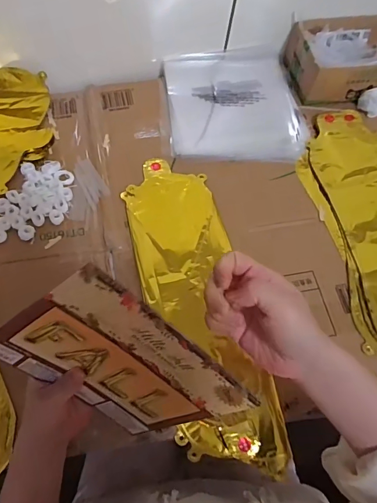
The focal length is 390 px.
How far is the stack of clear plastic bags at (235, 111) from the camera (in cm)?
64.8
